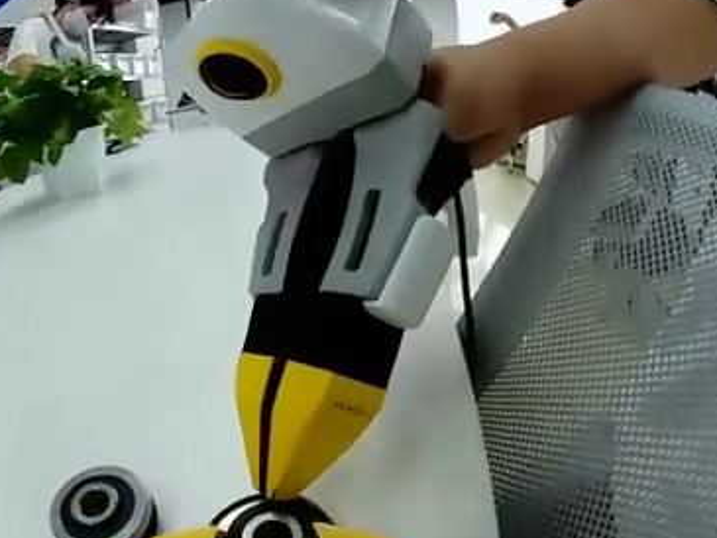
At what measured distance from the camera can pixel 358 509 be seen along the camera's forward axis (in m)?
0.142

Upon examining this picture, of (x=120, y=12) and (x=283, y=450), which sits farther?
(x=120, y=12)

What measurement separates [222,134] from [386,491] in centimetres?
139.7

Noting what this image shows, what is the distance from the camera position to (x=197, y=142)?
3.890 ft

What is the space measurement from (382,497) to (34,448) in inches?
6.78

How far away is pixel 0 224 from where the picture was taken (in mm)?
552

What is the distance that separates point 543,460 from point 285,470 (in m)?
0.130

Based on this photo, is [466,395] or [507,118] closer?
[507,118]

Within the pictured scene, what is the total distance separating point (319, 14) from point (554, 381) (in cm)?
18.9

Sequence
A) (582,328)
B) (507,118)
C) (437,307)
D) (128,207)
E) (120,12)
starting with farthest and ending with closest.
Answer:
1. (120,12)
2. (128,207)
3. (437,307)
4. (582,328)
5. (507,118)

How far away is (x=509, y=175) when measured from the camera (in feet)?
15.486

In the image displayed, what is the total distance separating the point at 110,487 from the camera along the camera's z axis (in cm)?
11.6

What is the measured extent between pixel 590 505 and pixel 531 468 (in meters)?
0.044

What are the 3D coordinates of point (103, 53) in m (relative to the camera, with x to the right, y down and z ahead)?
(-2.214, -2.157, 2.998)

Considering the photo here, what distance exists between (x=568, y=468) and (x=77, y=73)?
2.893ft

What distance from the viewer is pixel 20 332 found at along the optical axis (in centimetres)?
23.9

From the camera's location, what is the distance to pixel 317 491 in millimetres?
148

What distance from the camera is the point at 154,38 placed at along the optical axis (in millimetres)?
3931

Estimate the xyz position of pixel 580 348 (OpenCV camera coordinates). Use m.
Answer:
(0.113, 0.034, 0.186)

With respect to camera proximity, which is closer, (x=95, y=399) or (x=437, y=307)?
(x=95, y=399)

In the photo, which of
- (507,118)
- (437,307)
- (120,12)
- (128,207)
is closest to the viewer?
(507,118)

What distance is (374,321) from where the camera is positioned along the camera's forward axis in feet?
0.385

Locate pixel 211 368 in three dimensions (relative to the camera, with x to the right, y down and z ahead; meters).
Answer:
(-0.081, 0.054, 0.216)
